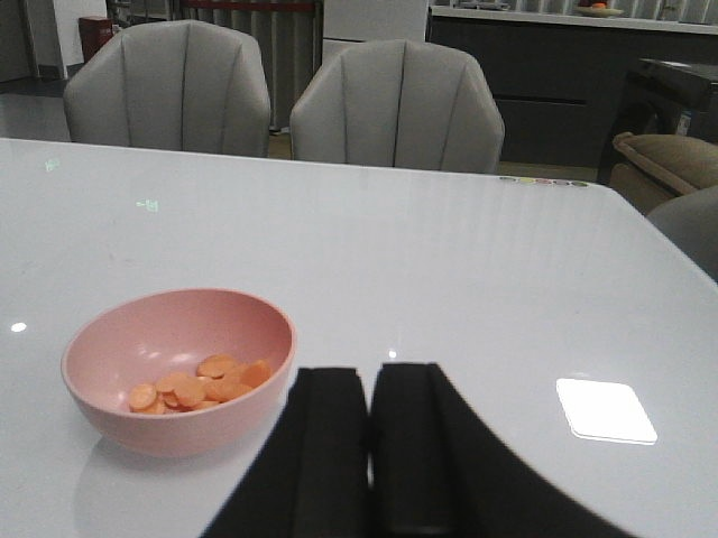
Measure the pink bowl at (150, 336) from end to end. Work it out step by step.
Actual size ≈ 12.0 cm
Opposite edges: (62, 372), (287, 372)
Apparent size = 287 - 62 = 225 px
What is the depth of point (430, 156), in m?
1.307
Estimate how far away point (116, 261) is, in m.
0.554
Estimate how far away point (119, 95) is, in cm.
134.2
